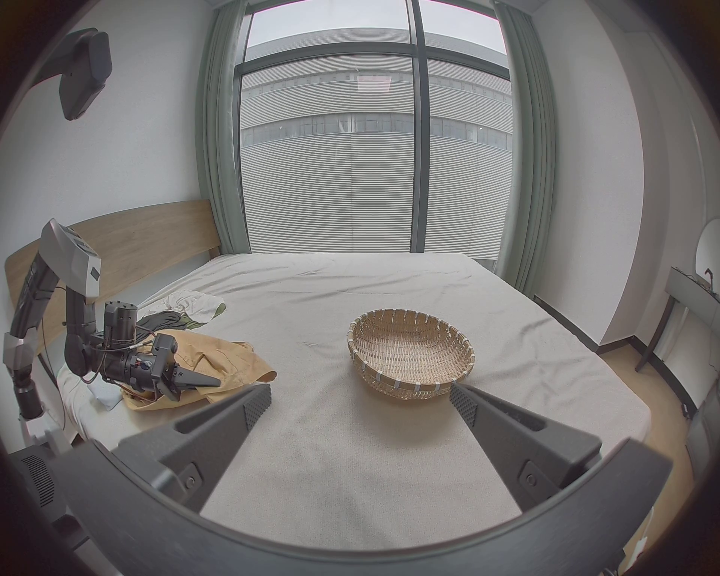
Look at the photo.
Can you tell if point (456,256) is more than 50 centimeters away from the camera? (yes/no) yes
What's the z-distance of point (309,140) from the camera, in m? About 1.199 meters.
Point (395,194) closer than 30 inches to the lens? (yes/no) no
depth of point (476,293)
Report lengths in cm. It's about 76.2 centimeters away.
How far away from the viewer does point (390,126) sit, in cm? 115.4 centimeters.
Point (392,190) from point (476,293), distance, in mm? Looks like 991 millimeters.
